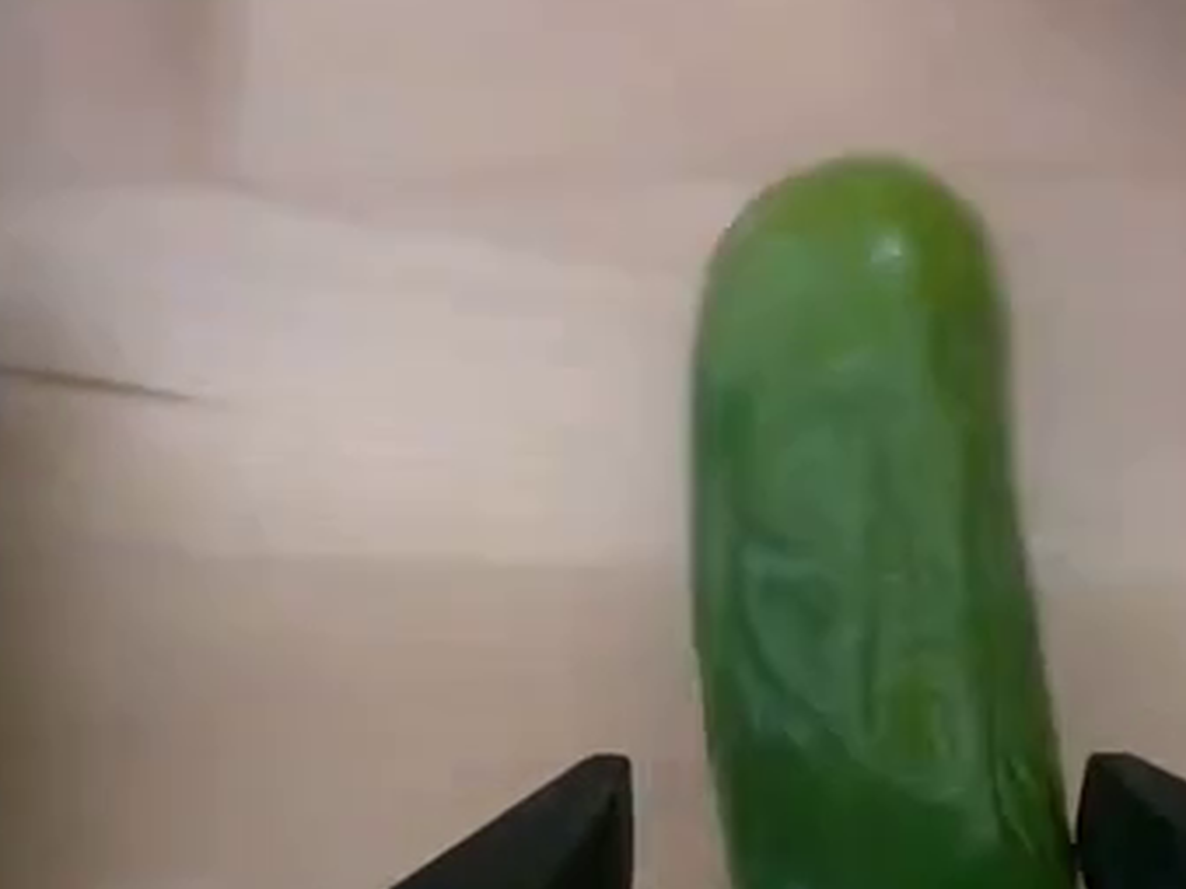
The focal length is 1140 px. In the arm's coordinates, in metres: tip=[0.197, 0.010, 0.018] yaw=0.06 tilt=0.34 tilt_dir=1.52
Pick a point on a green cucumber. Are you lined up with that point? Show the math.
Green cucumber: at (876, 677)
Spot straight below the gripper: (846, 812)
Gap right in the picture ≈ 0.003 m
Gap up in the picture ≈ 0.013 m
Picture right, in the arm's axes = (cos(yaw), sin(yaw)) = (cos(0.06), sin(0.06)) = (0.998, 0.060)
Picture up, in the arm's axes = (-sin(yaw), cos(yaw)) = (-0.060, 0.998)
Move = gap right × picture right + gap up × picture up = 0.003 × (0.998, 0.060) + 0.013 × (-0.060, 0.998) = (0.002, 0.013) m
New position = tip + move = (0.197, 0.010) + (0.002, 0.013) = (0.199, 0.023) m
Length of the move = √(0.002² + 0.013²) = 0.013 m
Lined up (within 0.02 m)? 0.013 < 0.02, so yes
